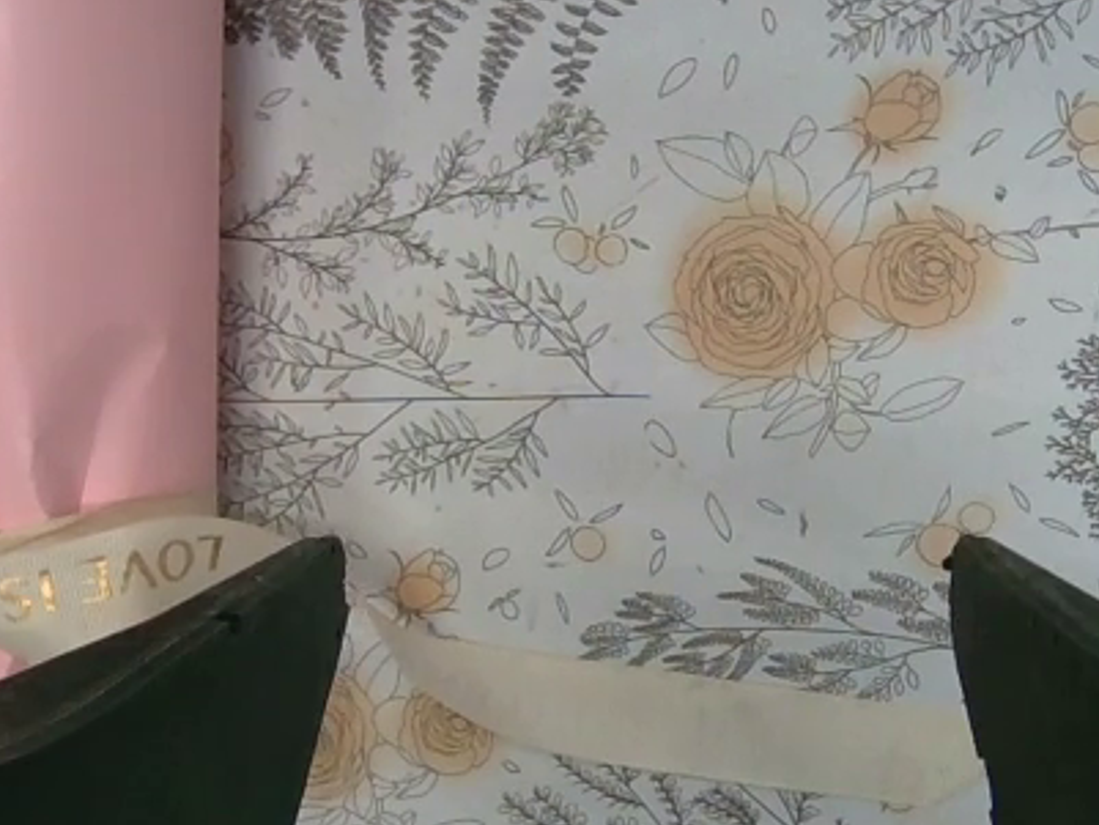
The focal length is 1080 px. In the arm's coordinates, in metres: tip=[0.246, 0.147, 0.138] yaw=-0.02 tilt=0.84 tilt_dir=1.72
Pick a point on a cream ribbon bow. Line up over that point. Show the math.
Cream ribbon bow: pixel (45, 590)
Going straight down, the gripper lands at: (744, 480)
Gap right in the picture ≈ -0.141 m
Gap up in the picture ≈ -0.020 m
Picture right, in the arm's axes = (cos(yaw), sin(yaw)) = (cos(-0.02), sin(-0.02)) = (1.000, -0.020)
Picture up, in the arm's axes = (-sin(yaw), cos(yaw)) = (0.020, 1.000)
Move = gap right · picture right + gap up · picture up = -0.141 · (1.000, -0.020) + (-0.020) · (0.020, 1.000) = (-0.141, -0.017) m
Target = tip + move = (0.246, 0.147) + (-0.141, -0.017) = (0.105, 0.130) m
Length of the move = √((-0.141)² + (-0.017)²) = 0.142 m
Lined up already (within 0.02 m)? 0.142 ≥ 0.02, so no
